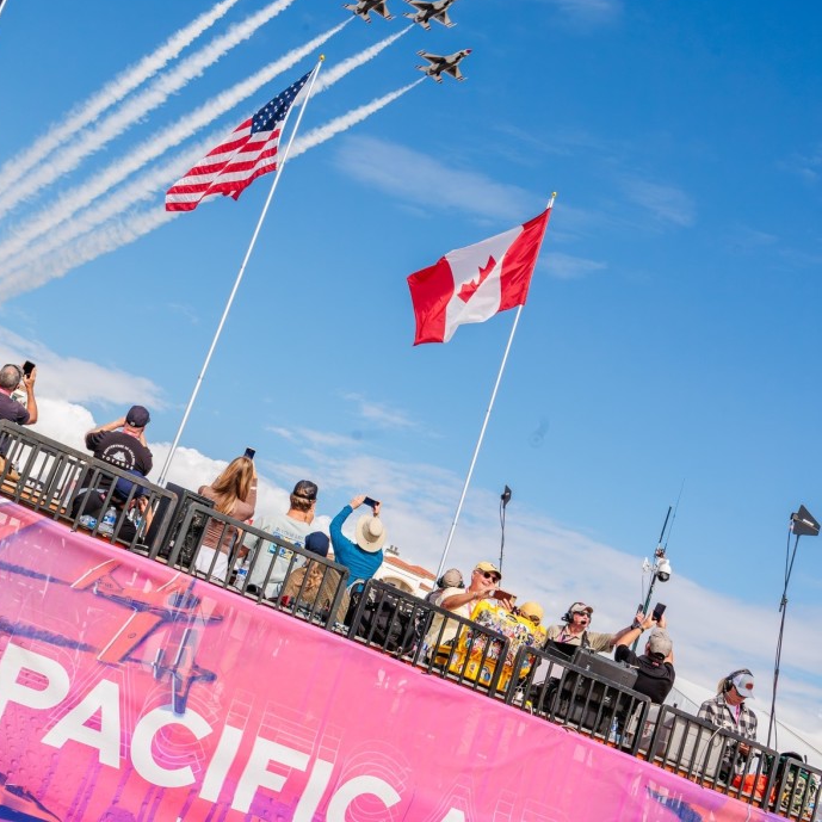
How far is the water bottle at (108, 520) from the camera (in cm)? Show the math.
Opposite edges: (112, 506), (104, 536)
True size ≈ 29.4 cm
Size in pixels = √((112 − 104)² + (536 − 506)²) = 31 px
Focal length ≈ 1110 px
Distance = focal length × true size / size in pixels = 1110 × 29.4 / 31 = 1052.7 cm
